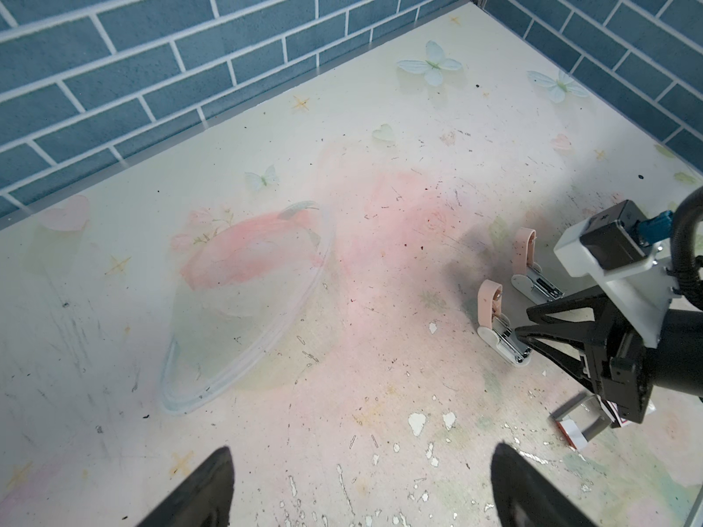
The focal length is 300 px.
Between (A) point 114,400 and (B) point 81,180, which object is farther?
(B) point 81,180

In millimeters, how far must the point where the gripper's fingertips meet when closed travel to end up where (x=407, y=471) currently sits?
239

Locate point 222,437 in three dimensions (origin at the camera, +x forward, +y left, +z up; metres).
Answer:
(0.281, 0.125, -0.158)

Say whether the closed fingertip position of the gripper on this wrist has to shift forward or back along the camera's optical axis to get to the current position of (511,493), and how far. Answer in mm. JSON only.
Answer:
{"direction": "back", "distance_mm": 18}

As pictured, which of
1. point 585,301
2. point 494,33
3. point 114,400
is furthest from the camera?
point 494,33

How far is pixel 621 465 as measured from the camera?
295 mm

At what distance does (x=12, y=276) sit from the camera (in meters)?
0.332

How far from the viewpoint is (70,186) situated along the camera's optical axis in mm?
392

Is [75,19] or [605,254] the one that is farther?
[75,19]

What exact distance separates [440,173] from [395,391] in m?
0.296

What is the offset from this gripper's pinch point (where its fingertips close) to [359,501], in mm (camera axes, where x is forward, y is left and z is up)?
(176, -5, -154)

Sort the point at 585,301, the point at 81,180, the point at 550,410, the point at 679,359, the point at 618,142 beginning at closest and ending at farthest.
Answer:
1. the point at 679,359
2. the point at 585,301
3. the point at 550,410
4. the point at 81,180
5. the point at 618,142

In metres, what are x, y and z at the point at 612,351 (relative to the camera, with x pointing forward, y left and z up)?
(0.215, -0.199, -0.063)

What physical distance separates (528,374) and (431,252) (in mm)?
176

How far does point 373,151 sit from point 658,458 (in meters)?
0.491

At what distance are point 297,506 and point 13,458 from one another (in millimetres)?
259

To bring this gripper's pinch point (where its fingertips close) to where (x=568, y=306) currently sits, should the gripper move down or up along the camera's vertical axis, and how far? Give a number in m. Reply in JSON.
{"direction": "up", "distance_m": 0.020}

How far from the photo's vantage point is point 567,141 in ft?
1.621

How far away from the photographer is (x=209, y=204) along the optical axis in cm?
38.8

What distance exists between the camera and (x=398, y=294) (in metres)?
0.357

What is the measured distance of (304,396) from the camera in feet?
0.989

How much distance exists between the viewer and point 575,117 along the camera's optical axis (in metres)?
0.520

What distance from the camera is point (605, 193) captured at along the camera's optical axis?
17.88 inches

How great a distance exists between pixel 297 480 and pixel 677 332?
325mm

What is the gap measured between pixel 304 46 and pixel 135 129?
273 mm

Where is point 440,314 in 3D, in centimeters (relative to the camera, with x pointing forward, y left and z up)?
(35.0, -10.8, -5.9)
